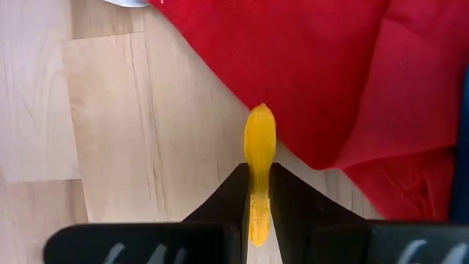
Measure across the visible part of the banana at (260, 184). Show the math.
Real span ≈ 6.7 cm
Edges: (260, 105), (260, 245)
Span in the image = 245 − 105 = 140 px
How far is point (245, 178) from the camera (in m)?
0.087
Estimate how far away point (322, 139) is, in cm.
10.6
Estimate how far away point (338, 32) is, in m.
0.095
